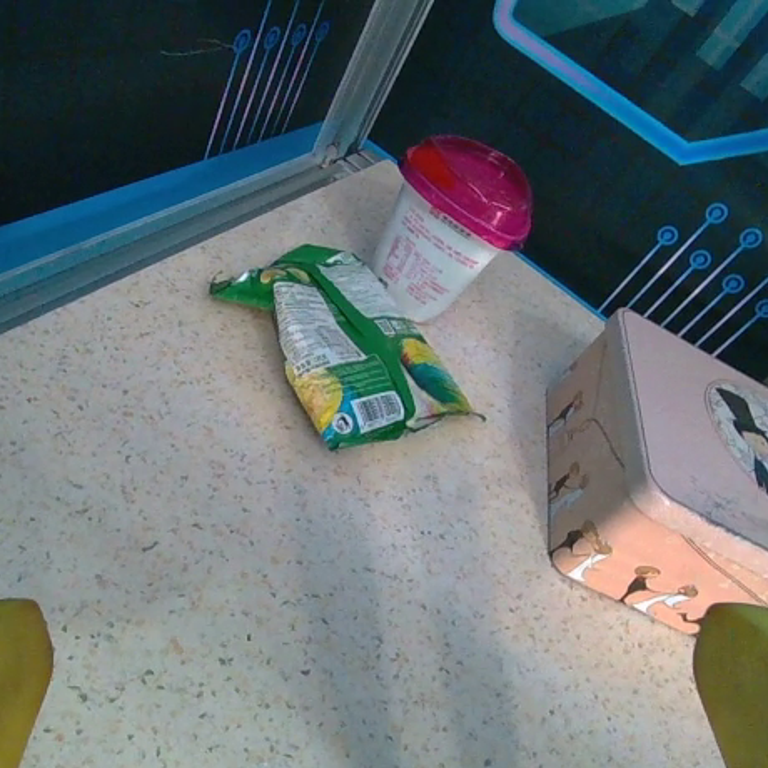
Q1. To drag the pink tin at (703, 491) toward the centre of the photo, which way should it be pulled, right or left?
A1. Left.

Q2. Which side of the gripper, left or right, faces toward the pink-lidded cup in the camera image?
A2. Right.

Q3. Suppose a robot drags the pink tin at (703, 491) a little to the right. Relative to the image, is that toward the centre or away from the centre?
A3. Away from the centre.

